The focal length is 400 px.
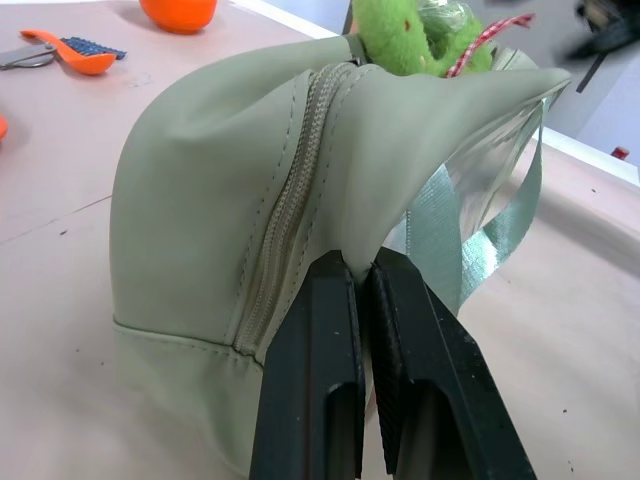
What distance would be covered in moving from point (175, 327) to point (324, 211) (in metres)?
0.059

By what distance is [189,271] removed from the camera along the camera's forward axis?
111 millimetres

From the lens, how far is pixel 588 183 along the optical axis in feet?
1.683

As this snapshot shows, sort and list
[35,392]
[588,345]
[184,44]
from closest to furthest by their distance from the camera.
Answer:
[35,392], [588,345], [184,44]

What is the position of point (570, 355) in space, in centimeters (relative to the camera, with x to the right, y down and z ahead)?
(16.9, 7.9, 26.3)

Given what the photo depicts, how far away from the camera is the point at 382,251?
0.089 meters

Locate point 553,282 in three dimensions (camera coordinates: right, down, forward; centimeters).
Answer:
(19.4, 3.6, 32.5)

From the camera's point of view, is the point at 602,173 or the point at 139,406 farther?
the point at 602,173

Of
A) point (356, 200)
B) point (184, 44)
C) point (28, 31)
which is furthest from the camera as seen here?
point (184, 44)

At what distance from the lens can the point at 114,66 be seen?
0.409 meters

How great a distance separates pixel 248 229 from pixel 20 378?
5.49 inches

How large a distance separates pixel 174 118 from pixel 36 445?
0.142 meters

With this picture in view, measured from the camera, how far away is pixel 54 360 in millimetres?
176

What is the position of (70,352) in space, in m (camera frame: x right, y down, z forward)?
(-0.116, 0.053, 0.180)

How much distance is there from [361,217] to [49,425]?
0.159m

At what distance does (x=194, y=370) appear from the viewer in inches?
4.86

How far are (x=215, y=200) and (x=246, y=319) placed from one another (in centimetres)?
3.6

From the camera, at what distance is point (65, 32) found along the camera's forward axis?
0.439 meters

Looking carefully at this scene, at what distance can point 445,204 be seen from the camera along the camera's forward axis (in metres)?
0.108

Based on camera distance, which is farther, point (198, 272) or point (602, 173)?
point (602, 173)

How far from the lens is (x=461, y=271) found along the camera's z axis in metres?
0.123

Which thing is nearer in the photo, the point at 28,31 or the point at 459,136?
the point at 459,136

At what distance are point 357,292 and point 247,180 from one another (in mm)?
41
